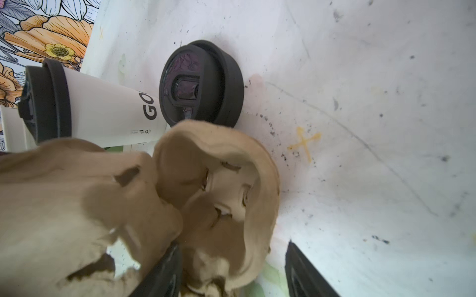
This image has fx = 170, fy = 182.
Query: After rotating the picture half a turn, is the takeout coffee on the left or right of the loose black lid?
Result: right
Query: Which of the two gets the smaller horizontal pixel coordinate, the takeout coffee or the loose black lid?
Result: the takeout coffee
